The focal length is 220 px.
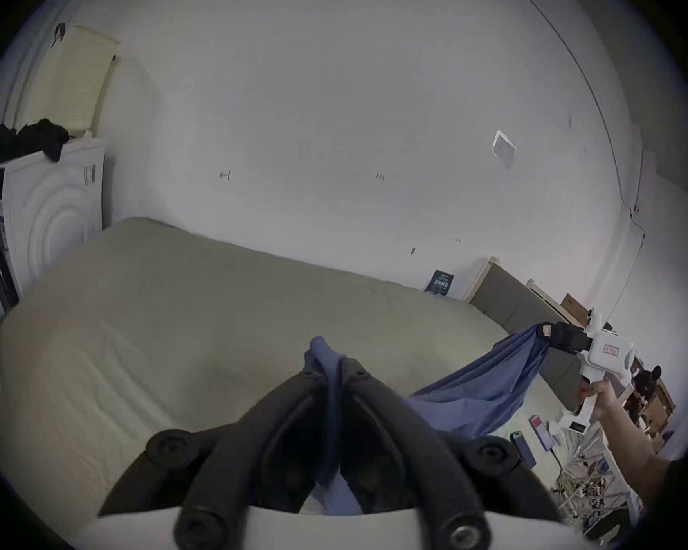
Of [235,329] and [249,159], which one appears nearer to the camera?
[235,329]

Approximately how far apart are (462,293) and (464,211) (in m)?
0.598

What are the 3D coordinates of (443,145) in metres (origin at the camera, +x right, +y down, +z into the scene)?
(0.493, -0.625, 0.893)

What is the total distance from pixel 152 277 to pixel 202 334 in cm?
26.9

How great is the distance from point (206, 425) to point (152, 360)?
0.173 metres

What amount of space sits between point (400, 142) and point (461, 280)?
0.959m

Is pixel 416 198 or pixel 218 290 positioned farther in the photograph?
pixel 416 198

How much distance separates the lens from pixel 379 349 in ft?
2.092

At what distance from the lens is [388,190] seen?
960mm

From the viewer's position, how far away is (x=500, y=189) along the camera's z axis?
1.076 m

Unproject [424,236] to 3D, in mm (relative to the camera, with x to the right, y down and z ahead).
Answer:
(432, -202, 1126)

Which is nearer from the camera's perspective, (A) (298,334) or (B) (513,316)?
(A) (298,334)

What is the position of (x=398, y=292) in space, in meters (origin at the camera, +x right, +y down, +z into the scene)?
(0.273, 0.085, 1.078)

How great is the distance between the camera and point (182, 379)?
318mm

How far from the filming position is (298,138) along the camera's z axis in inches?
30.32

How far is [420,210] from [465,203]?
0.991 ft

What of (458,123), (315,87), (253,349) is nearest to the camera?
(253,349)

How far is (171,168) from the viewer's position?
68.8 cm

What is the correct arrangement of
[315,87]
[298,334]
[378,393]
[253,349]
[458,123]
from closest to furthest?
[378,393] < [253,349] < [298,334] < [315,87] < [458,123]

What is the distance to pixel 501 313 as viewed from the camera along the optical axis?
108.7 centimetres

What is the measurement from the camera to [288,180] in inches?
33.38

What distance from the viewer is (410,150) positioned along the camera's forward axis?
2.890ft

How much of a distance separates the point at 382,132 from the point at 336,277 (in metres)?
0.675
